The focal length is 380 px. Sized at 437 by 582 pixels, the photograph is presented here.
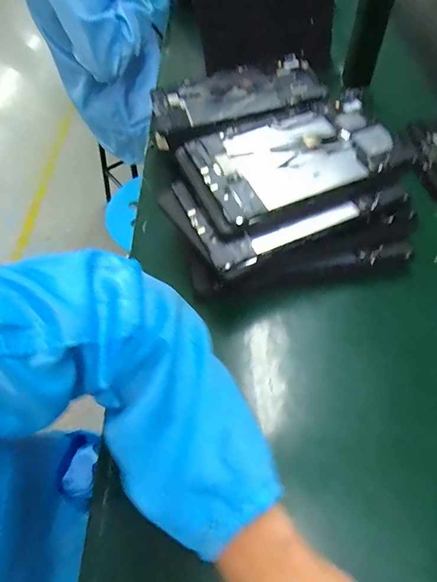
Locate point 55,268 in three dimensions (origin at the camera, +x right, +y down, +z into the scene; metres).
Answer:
(-0.125, -0.017, 0.288)

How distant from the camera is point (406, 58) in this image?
784mm

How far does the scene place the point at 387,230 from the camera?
434 millimetres

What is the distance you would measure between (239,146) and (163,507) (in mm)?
390

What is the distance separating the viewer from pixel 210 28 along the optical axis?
0.732 metres

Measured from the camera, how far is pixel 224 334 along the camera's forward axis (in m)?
0.464

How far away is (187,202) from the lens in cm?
43.9

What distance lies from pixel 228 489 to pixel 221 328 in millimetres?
220

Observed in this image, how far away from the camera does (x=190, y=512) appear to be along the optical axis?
0.256m

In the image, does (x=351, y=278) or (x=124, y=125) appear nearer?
(x=351, y=278)

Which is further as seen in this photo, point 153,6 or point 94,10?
point 153,6

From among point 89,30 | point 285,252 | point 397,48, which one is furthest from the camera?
point 89,30

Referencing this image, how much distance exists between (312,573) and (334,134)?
0.444 meters

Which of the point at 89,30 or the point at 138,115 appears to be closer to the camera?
the point at 89,30

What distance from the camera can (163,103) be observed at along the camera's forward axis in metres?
0.567

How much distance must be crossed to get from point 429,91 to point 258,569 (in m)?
0.933

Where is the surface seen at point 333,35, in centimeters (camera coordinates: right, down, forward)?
(20.9, -46.4, 68.5)

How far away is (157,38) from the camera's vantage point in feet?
3.313

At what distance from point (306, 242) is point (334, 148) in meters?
0.130

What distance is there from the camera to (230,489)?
0.261 meters

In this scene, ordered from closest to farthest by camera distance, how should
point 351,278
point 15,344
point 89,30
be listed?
point 15,344 < point 351,278 < point 89,30

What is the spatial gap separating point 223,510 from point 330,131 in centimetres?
43.0

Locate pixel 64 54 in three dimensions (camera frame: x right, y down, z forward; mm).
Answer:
(-396, -609, 967)
